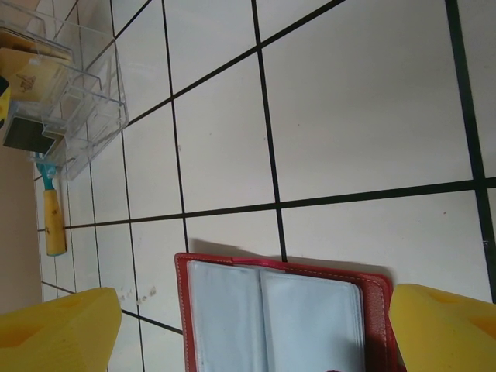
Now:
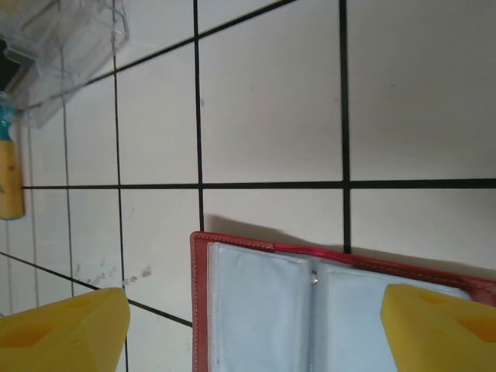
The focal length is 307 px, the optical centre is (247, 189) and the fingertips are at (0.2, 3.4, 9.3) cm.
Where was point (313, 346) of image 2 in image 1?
[265, 342]
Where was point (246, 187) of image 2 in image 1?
[214, 214]
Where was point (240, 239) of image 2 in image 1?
[209, 256]
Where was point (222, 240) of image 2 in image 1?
[197, 258]
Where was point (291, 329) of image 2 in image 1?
[249, 329]
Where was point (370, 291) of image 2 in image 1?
[295, 291]
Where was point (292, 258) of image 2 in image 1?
[244, 268]
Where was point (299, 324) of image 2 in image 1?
[254, 324]
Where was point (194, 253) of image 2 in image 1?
[179, 271]
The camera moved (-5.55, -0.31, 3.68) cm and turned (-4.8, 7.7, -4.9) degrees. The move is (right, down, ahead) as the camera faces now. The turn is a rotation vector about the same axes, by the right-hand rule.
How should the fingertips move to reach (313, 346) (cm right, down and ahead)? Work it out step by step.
Match in image 1: (265, 342)
Lens distortion: small
With the camera's turn undone = (265, 342) rotated by (4.8, -7.7, 4.9) degrees = (212, 311)
Parallax in x = 212 - 313 = -101 px
Pixels from centre = 212 - 247 = -35 px
Depth = (focal length * move right - pixels from centre * move ahead) / parallax = (307 * (-5.55) - (-35) * 3.68) / (-101) = (-1703.85 - (-128.8)) / (-101) = -1575.05 / (-101) = 15.6 cm
Right of the camera = (x - centre x) * depth / focal length = (313 - 247) * 15.6 / 307 = 3.4 cm
Down from the camera = (y - centre y) * depth / focal length = (346 - 189) * 15.6 / 307 = 8.0 cm
Offset = (right, down, depth) - fingertips = (3.4, 8.0, 15.6) - (0.2, 3.4, 9.3) = (3.2, 4.6, 6.3) cm
Between the fingers? no
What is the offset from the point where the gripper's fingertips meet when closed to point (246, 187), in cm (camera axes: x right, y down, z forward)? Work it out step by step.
Match in image 1: (214, 214)
Lens distortion: small
With the camera's turn undone = (214, 214) rotated by (4.8, -7.7, 4.9) degrees = (171, 184)
Parallax in x = 171 - 246 = -75 px
Pixels from centre = 171 - 247 = -76 px
Depth = (focal length * move right - pixels from centre * move ahead) / parallax = (307 * (-5.55) - (-76) * 3.68) / (-75) = (-1703.85 - (-279.68)) / (-75) = -1424.17 / (-75) = 19.0 cm
Right of the camera = (x - centre x) * depth / focal length = (246 - 247) * 19.0 / 307 = -0.1 cm
Down from the camera = (y - centre y) * depth / focal length = (187 - 189) * 19.0 / 307 = -0.1 cm
Offset = (right, down, depth) - fingertips = (-0.1, -0.1, 19.0) - (0.2, 3.4, 9.3) = (-0.3, -3.5, 9.7) cm
Between the fingers? no
